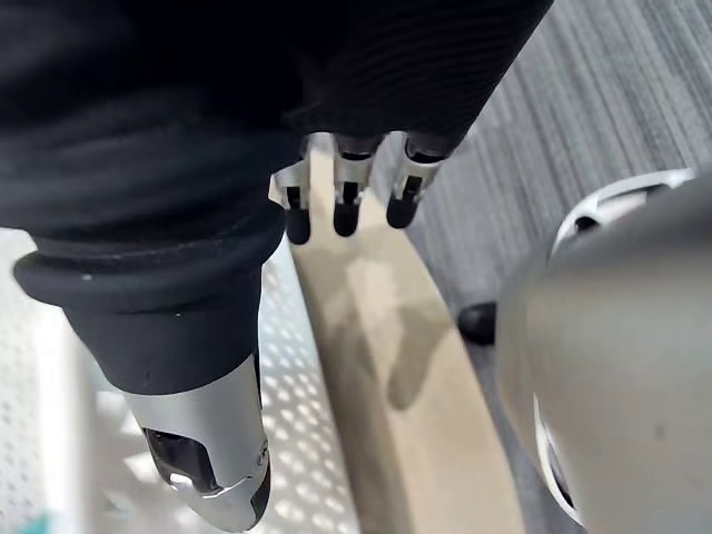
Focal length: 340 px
Prompt: What's the camera's distance to the point at (630, 324)?
Response: 11.0cm

Prompt: The point at (398, 441): more than 20cm from the lens or not? (Y/N)
Response: N

Prompt: depth from camera for the point at (375, 451)
Response: 13.6cm

